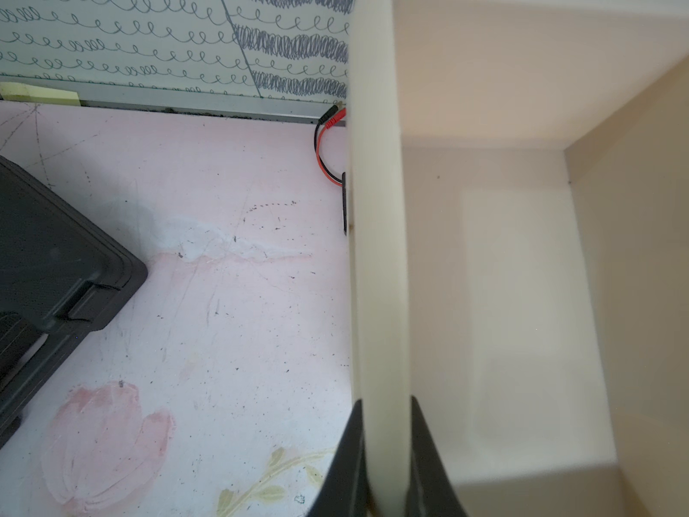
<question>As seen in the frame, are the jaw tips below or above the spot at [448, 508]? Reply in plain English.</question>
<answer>The jaw tips appear above the spot at [448, 508] in the frame.</answer>
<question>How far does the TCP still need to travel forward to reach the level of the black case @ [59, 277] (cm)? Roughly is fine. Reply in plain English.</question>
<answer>The approach depth from the fingertips to the black case @ [59, 277] is about 14 centimeters.</answer>
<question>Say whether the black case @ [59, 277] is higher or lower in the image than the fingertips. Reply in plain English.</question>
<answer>In the image, the black case @ [59, 277] appears higher than the fingertips.</answer>
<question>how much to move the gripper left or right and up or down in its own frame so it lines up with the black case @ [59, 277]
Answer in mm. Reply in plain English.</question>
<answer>To line the gripper up with the black case @ [59, 277] in its own frame, it should move 266 millimeters to the left and 36 millimeters down.</answer>
